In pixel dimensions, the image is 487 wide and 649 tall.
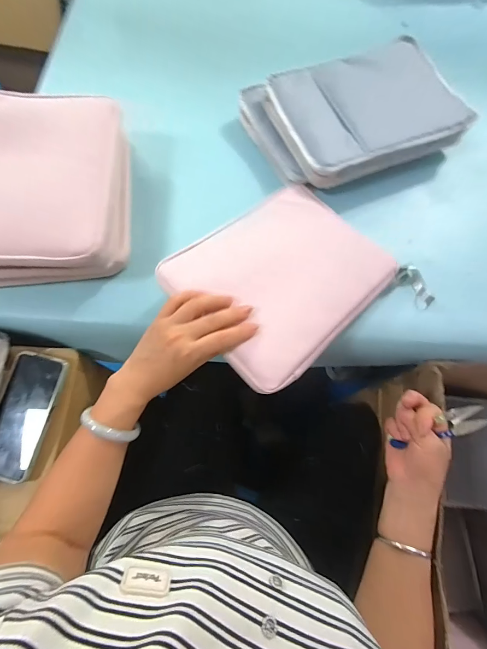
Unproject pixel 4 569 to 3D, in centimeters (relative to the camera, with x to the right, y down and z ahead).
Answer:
(-17.5, 18.0, 22.7)

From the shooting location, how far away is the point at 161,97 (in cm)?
77.0

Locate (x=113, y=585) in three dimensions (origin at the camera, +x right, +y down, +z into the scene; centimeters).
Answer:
(-8.6, 17.3, 20.5)

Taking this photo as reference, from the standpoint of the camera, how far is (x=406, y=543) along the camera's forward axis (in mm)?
362

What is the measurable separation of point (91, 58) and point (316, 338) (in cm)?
77.1

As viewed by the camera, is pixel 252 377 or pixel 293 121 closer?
pixel 252 377

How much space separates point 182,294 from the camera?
1.177 feet

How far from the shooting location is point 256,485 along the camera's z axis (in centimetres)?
86.0

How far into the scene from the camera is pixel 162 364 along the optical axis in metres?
0.336

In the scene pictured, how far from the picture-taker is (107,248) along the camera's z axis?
443 mm

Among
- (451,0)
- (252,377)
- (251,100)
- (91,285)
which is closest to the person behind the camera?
(252,377)

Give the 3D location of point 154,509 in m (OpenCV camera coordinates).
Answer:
(-0.131, 0.274, 0.460)

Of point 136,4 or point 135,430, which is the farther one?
point 136,4

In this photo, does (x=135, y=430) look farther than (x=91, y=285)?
No

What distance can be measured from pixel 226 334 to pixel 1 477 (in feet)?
1.127

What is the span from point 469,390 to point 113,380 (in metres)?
0.774

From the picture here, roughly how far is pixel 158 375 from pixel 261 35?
828mm

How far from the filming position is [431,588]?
1.130 feet

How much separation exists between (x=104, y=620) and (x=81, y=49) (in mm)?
926

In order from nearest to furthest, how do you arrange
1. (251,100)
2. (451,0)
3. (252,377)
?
(252,377), (251,100), (451,0)

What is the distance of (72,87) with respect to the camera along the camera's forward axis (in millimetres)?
678

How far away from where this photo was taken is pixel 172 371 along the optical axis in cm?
33.8

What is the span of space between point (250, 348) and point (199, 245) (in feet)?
0.536
